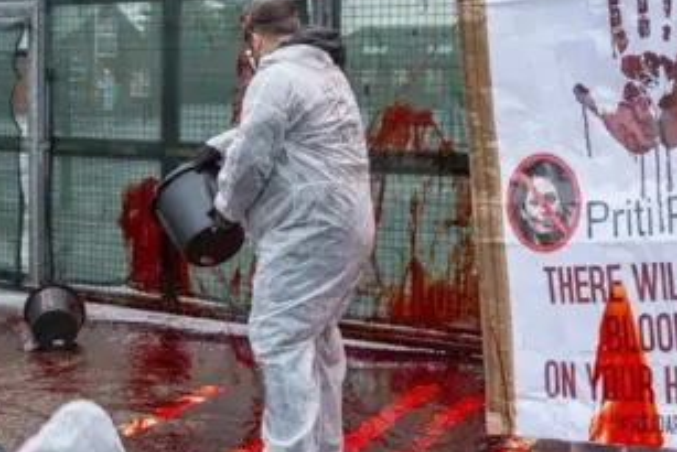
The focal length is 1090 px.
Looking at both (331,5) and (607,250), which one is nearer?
(607,250)

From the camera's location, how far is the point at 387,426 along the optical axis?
5.38 metres

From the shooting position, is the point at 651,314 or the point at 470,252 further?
the point at 470,252

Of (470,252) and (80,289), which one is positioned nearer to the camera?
(470,252)

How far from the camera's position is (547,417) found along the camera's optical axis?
3.76m

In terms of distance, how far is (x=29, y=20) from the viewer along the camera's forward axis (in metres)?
8.20

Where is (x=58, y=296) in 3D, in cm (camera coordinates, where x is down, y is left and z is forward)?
(45, 178, 688)

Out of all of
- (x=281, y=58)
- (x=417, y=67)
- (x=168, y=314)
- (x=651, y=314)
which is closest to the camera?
(x=651, y=314)

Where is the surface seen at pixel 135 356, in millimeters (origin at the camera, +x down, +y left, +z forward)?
(805, 1257, 6729)

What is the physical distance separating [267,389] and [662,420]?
1.55 meters

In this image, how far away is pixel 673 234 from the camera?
3563 mm

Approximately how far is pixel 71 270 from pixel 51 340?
1446 mm

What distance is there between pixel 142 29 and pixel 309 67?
3.65 metres

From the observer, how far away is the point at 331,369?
4631 millimetres

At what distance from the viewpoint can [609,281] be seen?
367 cm

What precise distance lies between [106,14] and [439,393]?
3828 millimetres

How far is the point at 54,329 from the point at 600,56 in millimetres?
4330

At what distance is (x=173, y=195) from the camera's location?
4.83m

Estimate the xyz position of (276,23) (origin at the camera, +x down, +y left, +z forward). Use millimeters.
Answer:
(-871, 266, 4643)

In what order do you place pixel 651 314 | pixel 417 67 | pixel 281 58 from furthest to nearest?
pixel 417 67 > pixel 281 58 > pixel 651 314

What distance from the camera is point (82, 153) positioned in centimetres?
804

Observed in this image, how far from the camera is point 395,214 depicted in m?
6.83

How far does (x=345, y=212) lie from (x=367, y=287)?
9.07 feet
